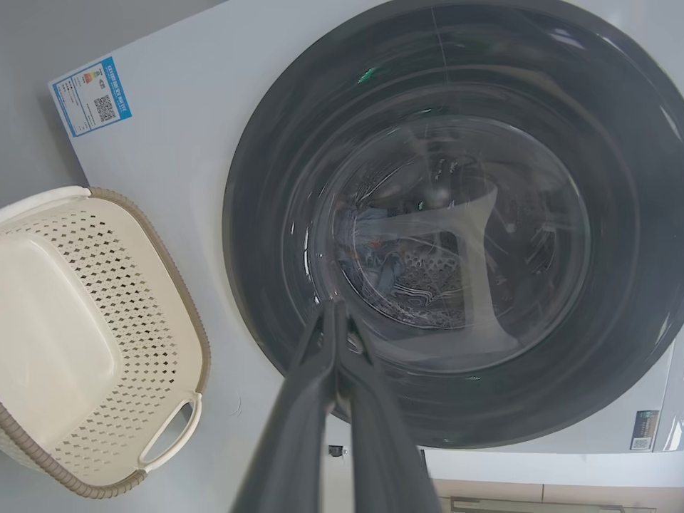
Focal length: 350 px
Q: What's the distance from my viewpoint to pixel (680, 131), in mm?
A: 251 mm
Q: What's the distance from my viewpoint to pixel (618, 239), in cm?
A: 30.8 cm
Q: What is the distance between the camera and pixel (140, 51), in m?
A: 0.315 m
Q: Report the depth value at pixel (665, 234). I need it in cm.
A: 29.0 cm
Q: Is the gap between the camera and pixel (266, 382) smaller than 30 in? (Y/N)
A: Y
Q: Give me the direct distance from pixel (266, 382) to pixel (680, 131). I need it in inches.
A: 19.2 in
